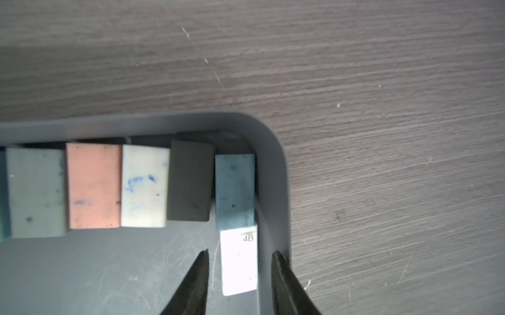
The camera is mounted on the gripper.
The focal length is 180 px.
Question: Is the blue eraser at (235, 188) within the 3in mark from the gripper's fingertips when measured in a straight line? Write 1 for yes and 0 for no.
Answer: 1

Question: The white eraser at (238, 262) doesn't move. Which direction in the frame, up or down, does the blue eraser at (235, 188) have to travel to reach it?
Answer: Down

